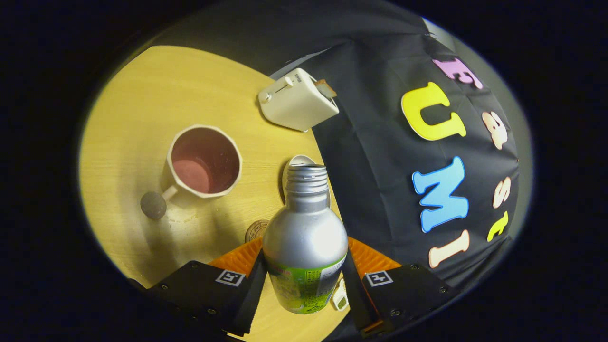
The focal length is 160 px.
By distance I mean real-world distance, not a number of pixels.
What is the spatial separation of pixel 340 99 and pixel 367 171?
1.405 ft

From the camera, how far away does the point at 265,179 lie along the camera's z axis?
0.32 m

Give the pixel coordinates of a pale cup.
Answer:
(203, 161)

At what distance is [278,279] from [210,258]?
0.441 feet

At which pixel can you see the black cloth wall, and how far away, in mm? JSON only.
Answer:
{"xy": [380, 156], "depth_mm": 636}

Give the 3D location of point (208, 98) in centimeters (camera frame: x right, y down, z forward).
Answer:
(-22.5, -20.5, 25.6)

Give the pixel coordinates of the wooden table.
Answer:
(143, 109)

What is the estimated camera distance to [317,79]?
71.3 centimetres

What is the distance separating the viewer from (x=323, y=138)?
74.1 cm

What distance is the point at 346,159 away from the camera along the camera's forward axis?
70.5cm

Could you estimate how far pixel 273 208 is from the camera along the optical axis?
0.998 feet

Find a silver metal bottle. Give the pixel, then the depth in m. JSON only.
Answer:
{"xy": [304, 237], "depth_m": 0.087}

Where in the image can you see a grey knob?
(153,205)

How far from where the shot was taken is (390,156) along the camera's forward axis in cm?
61.8

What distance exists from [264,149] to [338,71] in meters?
0.71

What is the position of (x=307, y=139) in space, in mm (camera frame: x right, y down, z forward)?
(-2, -162, 575)

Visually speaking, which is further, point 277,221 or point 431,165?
point 431,165

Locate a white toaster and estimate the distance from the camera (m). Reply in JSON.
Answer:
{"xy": [298, 101], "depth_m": 0.339}

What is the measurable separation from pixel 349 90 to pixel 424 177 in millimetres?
599

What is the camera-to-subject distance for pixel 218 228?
19.2cm

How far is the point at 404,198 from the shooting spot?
1.981 feet

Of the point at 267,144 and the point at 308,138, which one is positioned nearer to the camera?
the point at 267,144

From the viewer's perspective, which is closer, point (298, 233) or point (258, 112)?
point (298, 233)
